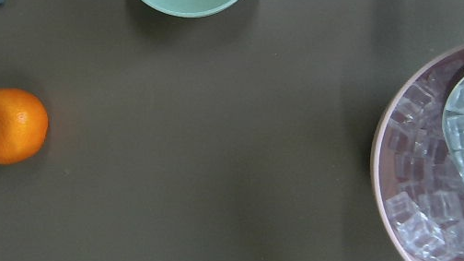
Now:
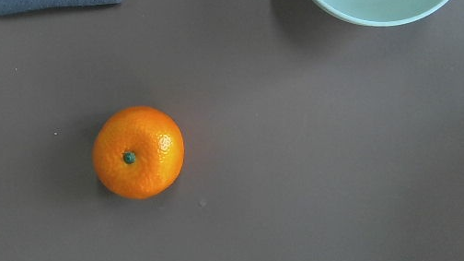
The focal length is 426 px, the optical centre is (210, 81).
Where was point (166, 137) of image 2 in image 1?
[20, 111]
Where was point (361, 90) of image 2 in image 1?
[199, 74]
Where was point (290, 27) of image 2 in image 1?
[141, 21]
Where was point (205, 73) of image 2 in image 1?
[71, 61]
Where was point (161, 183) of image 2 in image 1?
[16, 149]
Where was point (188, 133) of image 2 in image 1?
[56, 112]
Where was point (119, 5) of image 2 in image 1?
[2, 4]
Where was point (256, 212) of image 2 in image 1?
[110, 179]
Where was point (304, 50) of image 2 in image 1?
[152, 40]
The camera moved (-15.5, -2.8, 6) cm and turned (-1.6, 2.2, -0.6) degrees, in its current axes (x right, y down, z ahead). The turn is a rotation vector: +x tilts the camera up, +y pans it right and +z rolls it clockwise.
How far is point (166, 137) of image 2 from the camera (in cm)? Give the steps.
In image 1: (20, 111)
Lens distortion: small
With the camera's turn undone = (20, 111) rotated by (1.6, -2.2, 0.6) degrees = (0, 97)
Disparity in x = 0 − 166 = -166 px
Pixels from centre = 0 − 210 = -210 px
Depth = (focal length × move right − pixels from centre × move ahead) ÷ disparity = (426 × (-15.5) − (-210) × 6) ÷ (-166) = (-6603 − (-1260)) ÷ (-166) = -5343 ÷ (-166) = 32.2 cm
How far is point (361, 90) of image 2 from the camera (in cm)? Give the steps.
In image 1: (199, 74)
Lens distortion: small
With the camera's turn undone = (199, 74) rotated by (1.6, -2.2, 0.6) degrees = (183, 62)
Disparity in x = 183 − 361 = -178 px
Pixels from centre = 183 − 210 = -27 px
Depth = (focal length × move right − pixels from centre × move ahead) ÷ disparity = (426 × (-15.5) − (-27) × 6) ÷ (-178) = (-6603 − (-162)) ÷ (-178) = -6441 ÷ (-178) = 36.2 cm
